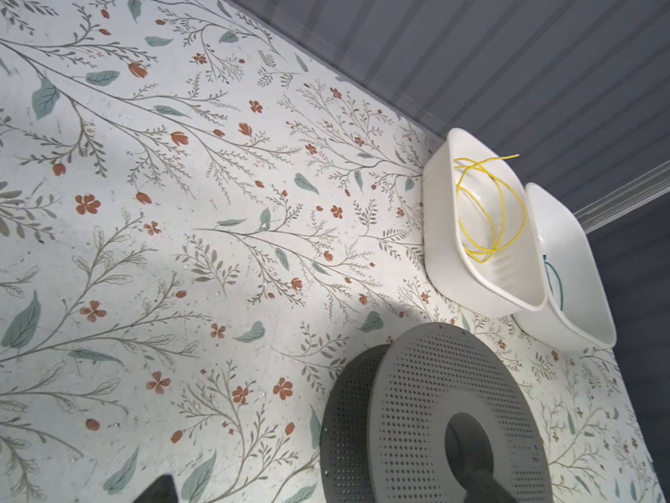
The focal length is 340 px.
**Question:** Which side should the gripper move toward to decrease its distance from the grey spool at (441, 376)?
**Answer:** right

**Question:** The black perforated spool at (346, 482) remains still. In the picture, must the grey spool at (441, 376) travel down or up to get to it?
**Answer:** down

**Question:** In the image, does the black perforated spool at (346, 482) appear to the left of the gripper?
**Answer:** no

